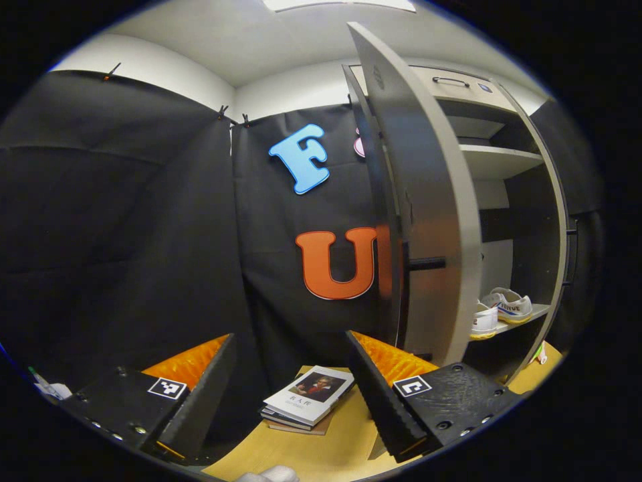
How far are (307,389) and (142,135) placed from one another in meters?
1.02

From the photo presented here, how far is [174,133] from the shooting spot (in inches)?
21.41

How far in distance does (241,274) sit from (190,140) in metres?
0.64

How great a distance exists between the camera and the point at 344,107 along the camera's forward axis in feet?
2.70

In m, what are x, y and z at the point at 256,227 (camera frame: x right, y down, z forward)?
(-0.254, -0.063, 0.816)

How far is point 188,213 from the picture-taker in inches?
23.94

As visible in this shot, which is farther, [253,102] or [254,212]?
[253,102]

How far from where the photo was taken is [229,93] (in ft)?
4.04

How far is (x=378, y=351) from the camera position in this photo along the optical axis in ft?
0.39

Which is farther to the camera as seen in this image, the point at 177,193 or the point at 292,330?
the point at 292,330

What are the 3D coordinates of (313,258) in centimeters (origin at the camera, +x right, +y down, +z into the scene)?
(-2.6, 7.6, 80.5)

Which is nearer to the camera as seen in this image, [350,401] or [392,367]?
[392,367]

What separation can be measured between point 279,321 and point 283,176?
679 millimetres

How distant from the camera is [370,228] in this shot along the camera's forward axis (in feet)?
2.57

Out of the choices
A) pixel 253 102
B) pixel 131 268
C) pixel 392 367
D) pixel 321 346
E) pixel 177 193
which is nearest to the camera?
pixel 392 367

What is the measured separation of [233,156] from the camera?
835 mm

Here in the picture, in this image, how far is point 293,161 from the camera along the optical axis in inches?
32.61

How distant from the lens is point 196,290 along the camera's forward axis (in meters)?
0.60

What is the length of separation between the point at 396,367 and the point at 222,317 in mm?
734

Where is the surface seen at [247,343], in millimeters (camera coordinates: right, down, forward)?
(-288, 473, 738)

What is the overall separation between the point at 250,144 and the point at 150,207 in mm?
567

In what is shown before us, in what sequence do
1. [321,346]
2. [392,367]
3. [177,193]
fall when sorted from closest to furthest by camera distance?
[392,367]
[177,193]
[321,346]

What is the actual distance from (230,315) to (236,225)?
1.336ft
